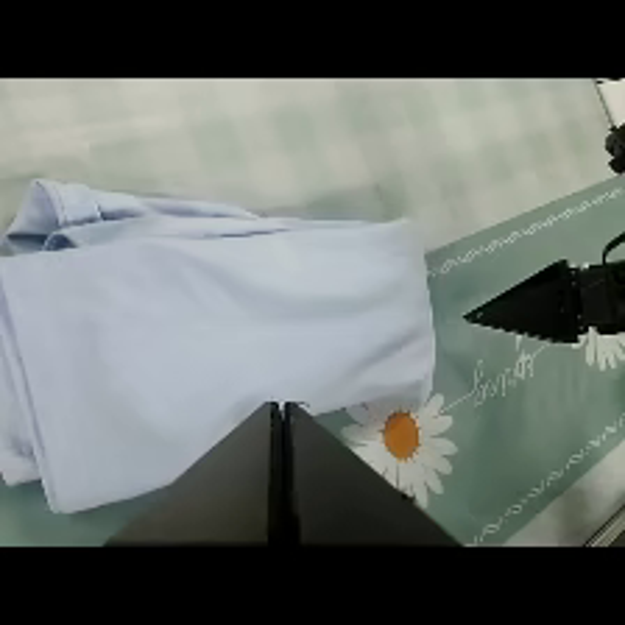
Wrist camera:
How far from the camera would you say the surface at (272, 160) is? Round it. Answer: 0.54 m
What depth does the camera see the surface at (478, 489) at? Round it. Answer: 0.58 m
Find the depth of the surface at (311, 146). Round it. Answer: 0.56 m
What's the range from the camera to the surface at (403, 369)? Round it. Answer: 0.56 m
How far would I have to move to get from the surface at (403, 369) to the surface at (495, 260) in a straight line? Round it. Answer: 0.17 m
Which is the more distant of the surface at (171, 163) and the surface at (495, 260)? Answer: The surface at (495, 260)
